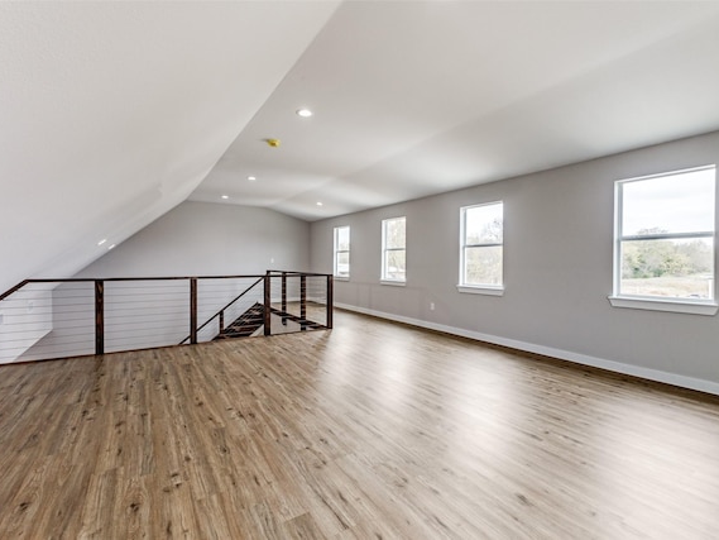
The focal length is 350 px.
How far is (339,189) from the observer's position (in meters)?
6.32

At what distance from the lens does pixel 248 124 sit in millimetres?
3563

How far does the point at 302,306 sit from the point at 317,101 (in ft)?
12.4

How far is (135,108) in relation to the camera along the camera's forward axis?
1.62m

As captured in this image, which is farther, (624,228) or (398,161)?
(398,161)

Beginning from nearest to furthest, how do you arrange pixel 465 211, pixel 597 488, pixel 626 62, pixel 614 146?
1. pixel 597 488
2. pixel 626 62
3. pixel 614 146
4. pixel 465 211

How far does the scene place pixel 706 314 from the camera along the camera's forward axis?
3.18m

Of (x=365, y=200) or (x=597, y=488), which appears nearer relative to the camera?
(x=597, y=488)

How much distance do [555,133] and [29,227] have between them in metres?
4.30

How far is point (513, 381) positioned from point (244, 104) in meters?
3.49

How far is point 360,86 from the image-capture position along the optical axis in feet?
9.15

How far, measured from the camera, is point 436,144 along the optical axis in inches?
158

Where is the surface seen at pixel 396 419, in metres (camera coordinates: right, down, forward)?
(0.27, 1.11, 2.58)

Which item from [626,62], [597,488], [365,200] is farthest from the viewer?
[365,200]

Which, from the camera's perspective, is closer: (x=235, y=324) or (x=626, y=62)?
(x=626, y=62)

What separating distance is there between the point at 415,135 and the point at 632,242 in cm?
250

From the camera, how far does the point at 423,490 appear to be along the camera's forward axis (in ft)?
5.87

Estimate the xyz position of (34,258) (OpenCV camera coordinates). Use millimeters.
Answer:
(-2857, -100, 2926)

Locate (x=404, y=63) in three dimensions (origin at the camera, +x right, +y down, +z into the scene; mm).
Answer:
(317, -1460, 2468)

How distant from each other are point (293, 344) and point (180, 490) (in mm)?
2969

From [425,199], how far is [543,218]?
214 centimetres

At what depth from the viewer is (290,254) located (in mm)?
9437

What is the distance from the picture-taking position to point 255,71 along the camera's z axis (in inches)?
87.3
